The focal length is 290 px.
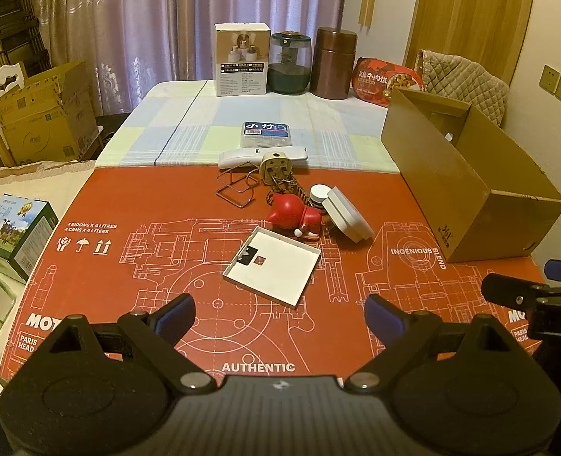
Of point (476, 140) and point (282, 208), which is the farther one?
point (476, 140)

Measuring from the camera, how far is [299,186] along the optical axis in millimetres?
408

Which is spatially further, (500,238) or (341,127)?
(341,127)

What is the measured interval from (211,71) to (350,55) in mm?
1061

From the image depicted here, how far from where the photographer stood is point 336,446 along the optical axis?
4.1cm

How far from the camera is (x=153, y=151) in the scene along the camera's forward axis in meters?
0.49

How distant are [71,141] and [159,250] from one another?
39.02 inches

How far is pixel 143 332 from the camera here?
80mm

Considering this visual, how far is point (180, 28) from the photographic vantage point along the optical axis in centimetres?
119.1

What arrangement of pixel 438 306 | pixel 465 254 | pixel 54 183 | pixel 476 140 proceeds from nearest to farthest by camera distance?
pixel 438 306 < pixel 465 254 < pixel 476 140 < pixel 54 183

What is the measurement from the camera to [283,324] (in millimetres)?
287

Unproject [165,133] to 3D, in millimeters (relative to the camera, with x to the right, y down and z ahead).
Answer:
(-235, -194, 540)

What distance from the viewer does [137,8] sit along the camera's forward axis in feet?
3.56

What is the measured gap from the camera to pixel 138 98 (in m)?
1.50

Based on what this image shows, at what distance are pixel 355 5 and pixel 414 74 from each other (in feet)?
2.36

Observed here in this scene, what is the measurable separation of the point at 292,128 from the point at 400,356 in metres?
0.57

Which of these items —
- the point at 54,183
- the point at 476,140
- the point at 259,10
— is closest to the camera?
the point at 476,140

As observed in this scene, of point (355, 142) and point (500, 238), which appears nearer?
point (500, 238)

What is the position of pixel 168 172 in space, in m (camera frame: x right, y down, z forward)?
(-0.187, -0.092, 0.453)

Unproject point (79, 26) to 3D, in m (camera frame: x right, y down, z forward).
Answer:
(-1.169, -1.166, 1.054)

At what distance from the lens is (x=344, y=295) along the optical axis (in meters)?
0.32

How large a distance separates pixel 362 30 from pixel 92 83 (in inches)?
60.99

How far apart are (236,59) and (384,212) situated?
506mm
